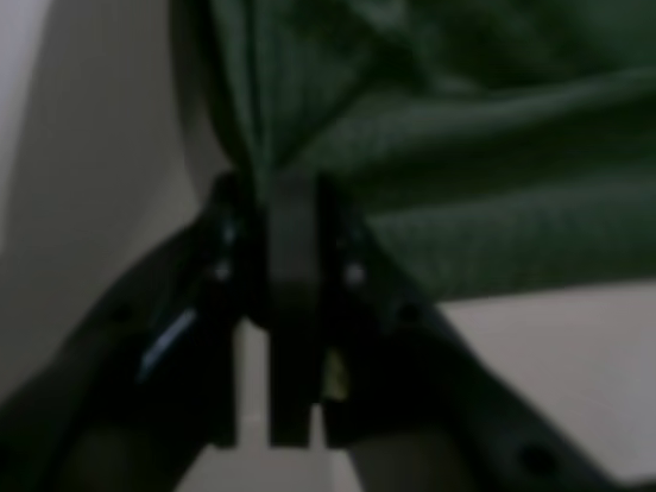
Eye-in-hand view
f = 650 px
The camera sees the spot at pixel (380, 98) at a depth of 16 cm.
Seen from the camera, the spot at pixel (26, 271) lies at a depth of 14 cm.
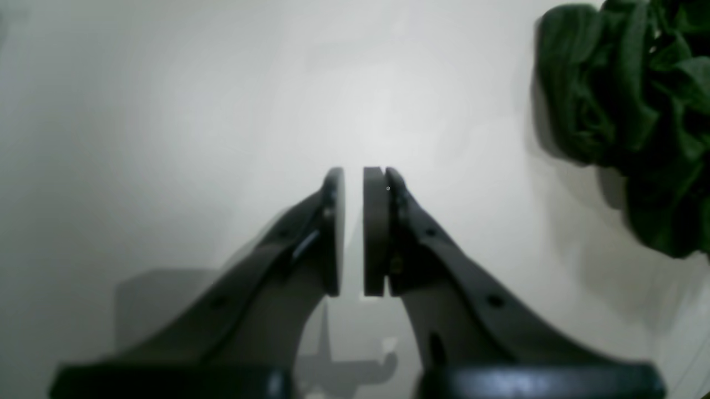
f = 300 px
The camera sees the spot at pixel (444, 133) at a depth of 18 cm.
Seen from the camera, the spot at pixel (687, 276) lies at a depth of 20 cm.
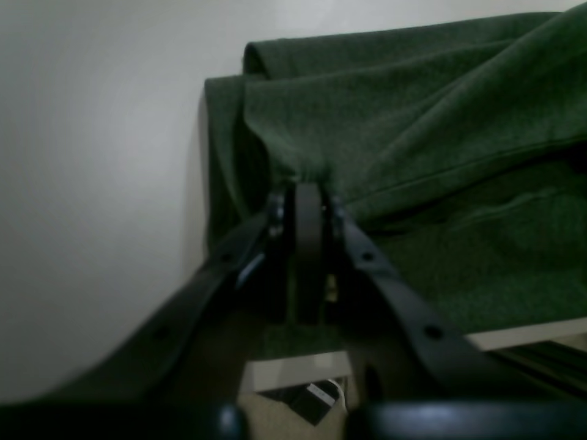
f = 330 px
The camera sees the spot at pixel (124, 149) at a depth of 18 cm.
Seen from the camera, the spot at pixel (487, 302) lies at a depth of 17 cm.
